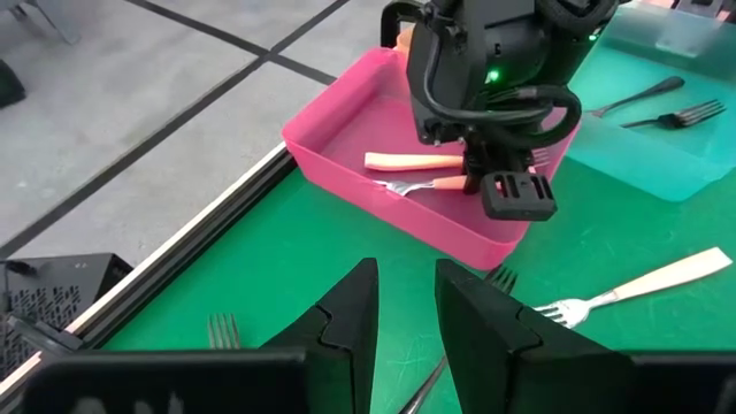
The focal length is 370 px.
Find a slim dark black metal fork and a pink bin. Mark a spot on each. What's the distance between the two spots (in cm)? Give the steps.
Slim dark black metal fork: pixel (221, 322), depth ≈ 33.3 cm
Pink bin: pixel (357, 121), depth ≈ 47.2 cm
Offset in the image plane ≈ 24.3 cm
Depth offset = 47.2 - 33.3 = 13.9 cm
Straight-line distance = √(offset in the image plane² + depth offset²) = √(24.3² + 13.9²) = 28.0 cm
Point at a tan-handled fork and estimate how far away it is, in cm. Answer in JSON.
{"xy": [568, 311], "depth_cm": 32.4}
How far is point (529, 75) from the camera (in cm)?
22.2
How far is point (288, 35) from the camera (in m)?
2.146
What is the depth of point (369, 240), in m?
0.379
